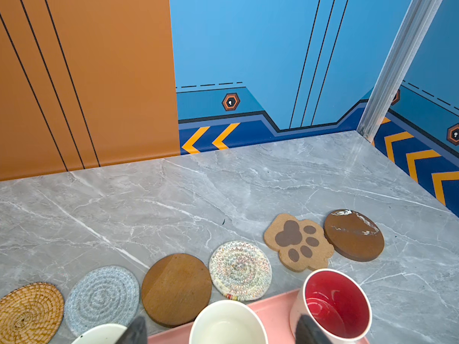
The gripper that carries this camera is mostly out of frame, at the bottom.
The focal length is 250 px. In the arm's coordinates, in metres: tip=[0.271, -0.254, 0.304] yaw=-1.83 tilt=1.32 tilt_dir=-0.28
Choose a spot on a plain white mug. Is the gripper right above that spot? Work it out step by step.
Plain white mug: at (228, 337)
Where the gripper would land: below the picture
Offset right in the picture ≈ 0.031 m
Offset up in the picture ≈ 0.086 m
Picture right, in the arm's axes = (cos(yaw), sin(yaw)) = (cos(-1.83), sin(-1.83)) = (-0.256, -0.967)
Picture up, in the arm's axes = (-sin(yaw), cos(yaw)) = (0.967, -0.256)
Move = offset right × picture right + offset up × picture up = 0.031 × (-0.256, -0.967) + 0.086 × (0.967, -0.256) = (0.075, -0.052) m
New position = tip + move = (0.271, -0.254) + (0.075, -0.052) = (0.346, -0.306) m
Length of the move = √(0.075² + (-0.052)²) = 0.091 m
Lined up (within 0.02 m)? 0.091 ≥ 0.02, so no
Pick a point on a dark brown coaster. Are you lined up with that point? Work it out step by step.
Dark brown coaster: at (177, 281)
Where the gripper would land: below the picture
Offset right in the picture ≈ -0.044 m
Offset up in the picture ≈ 0.173 m
Picture right, in the arm's axes = (cos(yaw), sin(yaw)) = (cos(-1.83), sin(-1.83)) = (-0.256, -0.967)
Picture up, in the arm's axes = (-sin(yaw), cos(yaw)) = (0.967, -0.256)
Move = offset right × picture right + offset up × picture up = -0.044 × (-0.256, -0.967) + 0.173 × (0.967, -0.256) = (0.179, -0.002) m
New position = tip + move = (0.271, -0.254) + (0.179, -0.002) = (0.450, -0.256) m
Length of the move = √(0.179² + (-0.002)²) = 0.179 m
Lined up (within 0.02 m)? 0.179 ≥ 0.02, so no
